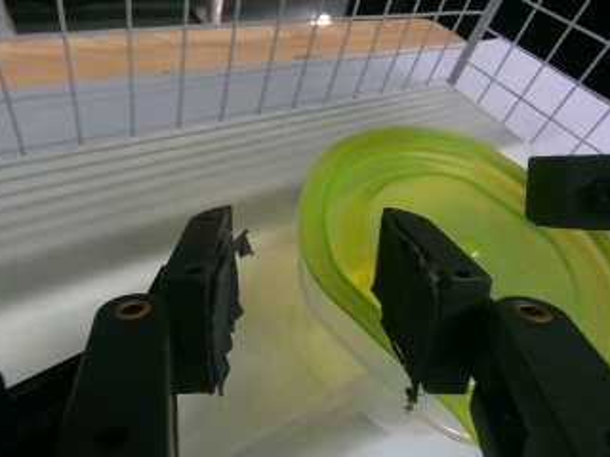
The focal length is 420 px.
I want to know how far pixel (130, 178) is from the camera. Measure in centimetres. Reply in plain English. Maybe 18.9 cm.
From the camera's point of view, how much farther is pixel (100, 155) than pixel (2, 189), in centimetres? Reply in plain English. 2.8 cm.
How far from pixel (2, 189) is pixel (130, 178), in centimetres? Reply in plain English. The distance is about 5.3 cm.
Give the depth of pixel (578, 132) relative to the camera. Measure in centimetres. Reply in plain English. Depth: 37.3 cm.
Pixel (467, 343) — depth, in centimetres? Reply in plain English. It's roughly 7.6 cm from the lens.
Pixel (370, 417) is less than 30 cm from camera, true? Yep
